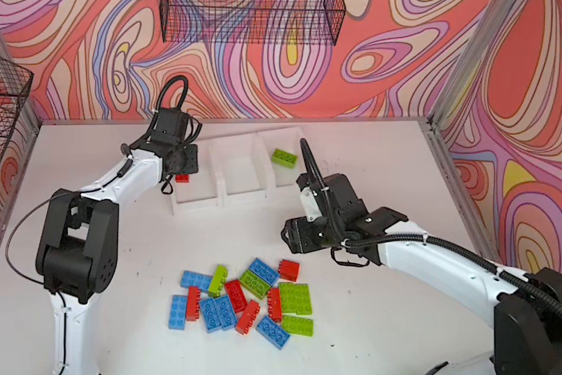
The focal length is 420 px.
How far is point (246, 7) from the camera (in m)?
1.02
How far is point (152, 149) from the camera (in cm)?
74.4
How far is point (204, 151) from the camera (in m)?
1.10
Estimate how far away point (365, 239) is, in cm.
63.2
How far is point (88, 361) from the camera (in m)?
0.64
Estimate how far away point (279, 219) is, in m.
1.03
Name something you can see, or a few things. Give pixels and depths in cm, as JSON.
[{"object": "blue lego brick", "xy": [202, 281], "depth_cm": 90.8}, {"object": "small red lego brick", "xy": [287, 269], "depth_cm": 92.8}, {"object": "blue lego brick", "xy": [266, 273], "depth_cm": 91.8}, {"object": "green lego brick narrow", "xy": [221, 271], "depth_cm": 91.0}, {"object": "large green lego brick", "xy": [295, 297], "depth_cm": 89.4}, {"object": "red lego brick", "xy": [245, 318], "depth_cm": 84.8}]
